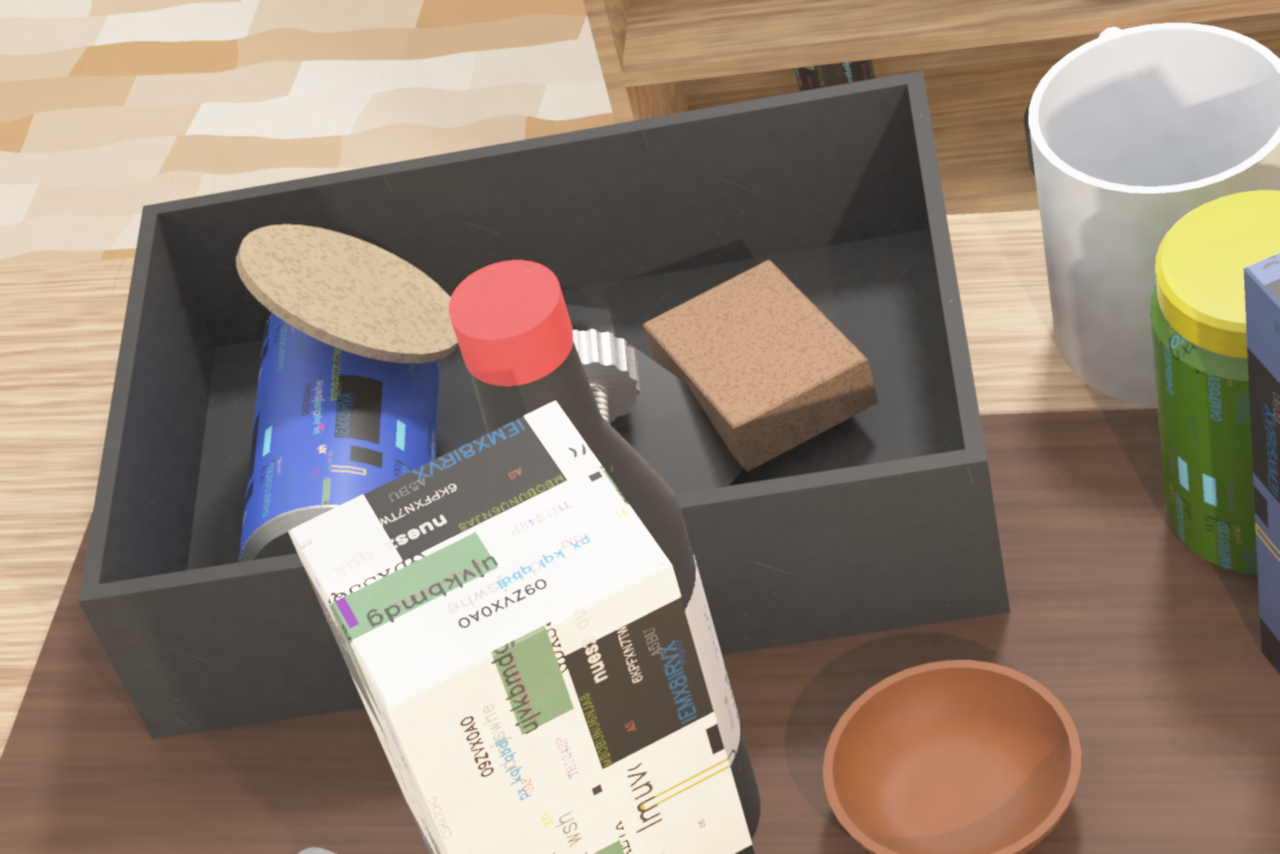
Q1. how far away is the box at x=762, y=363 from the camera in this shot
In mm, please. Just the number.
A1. 935

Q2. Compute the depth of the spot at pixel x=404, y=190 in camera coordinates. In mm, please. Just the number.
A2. 996

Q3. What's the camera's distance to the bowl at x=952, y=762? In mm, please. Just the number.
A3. 838

